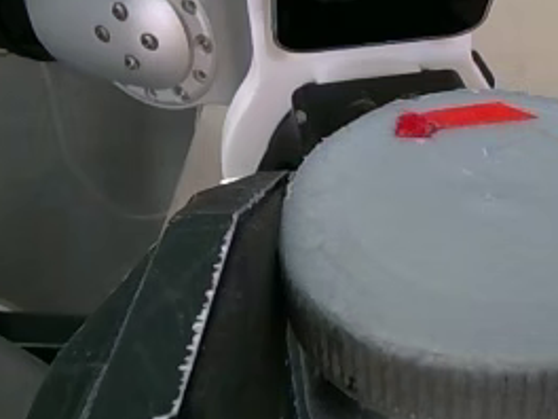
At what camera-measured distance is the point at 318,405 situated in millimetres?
91

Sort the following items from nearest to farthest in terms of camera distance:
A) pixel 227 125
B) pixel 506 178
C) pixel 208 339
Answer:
1. pixel 208 339
2. pixel 506 178
3. pixel 227 125

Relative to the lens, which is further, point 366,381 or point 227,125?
point 227,125

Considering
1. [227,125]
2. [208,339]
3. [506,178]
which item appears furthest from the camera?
[227,125]

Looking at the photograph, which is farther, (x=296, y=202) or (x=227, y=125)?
(x=227, y=125)

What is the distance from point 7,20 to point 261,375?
23.0cm

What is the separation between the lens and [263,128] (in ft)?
0.549

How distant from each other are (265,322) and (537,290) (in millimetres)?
27

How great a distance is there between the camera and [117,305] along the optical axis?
2.81 inches

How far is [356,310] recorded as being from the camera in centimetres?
8.3

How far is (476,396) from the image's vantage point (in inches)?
2.99

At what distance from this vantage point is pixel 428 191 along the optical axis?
93mm

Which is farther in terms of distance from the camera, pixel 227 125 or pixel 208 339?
pixel 227 125

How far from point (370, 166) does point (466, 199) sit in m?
0.014

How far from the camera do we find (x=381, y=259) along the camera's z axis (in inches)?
3.41

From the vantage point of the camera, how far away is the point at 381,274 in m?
0.085

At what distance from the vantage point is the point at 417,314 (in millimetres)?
81

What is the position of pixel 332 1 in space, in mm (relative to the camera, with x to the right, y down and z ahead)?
(9, -36, 144)

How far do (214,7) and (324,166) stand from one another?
0.153 meters

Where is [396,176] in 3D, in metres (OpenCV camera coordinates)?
(0.014, -0.004, 0.097)

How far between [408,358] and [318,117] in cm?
8.8

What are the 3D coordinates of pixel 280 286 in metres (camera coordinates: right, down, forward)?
(0.000, 0.008, 0.091)

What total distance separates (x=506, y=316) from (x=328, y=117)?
89mm
